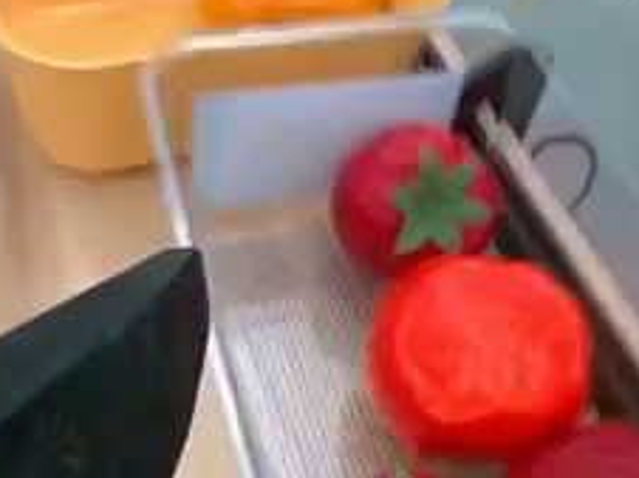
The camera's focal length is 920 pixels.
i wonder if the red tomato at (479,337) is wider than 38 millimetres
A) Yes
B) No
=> A
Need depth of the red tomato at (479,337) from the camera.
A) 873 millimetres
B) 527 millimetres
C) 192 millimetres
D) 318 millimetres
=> D
